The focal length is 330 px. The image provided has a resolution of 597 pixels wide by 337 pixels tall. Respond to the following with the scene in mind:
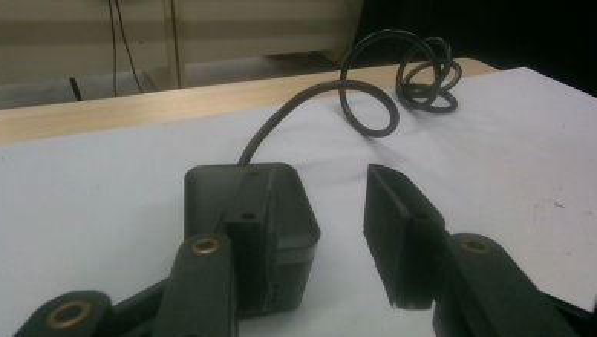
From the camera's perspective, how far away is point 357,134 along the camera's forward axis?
0.331 meters

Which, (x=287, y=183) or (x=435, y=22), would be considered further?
(x=435, y=22)

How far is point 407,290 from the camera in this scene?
8.0cm

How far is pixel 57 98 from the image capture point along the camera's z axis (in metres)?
1.416

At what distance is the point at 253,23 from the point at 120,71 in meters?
0.590

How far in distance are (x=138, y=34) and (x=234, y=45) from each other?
0.402 m

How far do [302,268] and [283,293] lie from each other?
20mm

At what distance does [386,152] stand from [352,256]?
0.132 metres

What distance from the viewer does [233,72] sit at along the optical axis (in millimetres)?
1760

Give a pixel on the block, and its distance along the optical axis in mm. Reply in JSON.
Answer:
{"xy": [287, 210], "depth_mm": 158}

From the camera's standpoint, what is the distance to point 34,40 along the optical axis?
1.085 meters

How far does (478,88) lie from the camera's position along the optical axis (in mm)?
476

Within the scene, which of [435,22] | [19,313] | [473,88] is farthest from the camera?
[435,22]

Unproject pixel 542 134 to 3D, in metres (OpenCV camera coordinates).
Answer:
(0.282, -0.040, 0.390)

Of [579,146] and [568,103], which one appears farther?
[568,103]

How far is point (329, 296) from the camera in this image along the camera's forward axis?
0.189m

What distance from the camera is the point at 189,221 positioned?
0.143 metres

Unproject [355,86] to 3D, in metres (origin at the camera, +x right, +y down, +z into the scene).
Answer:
(0.041, -0.058, 0.239)
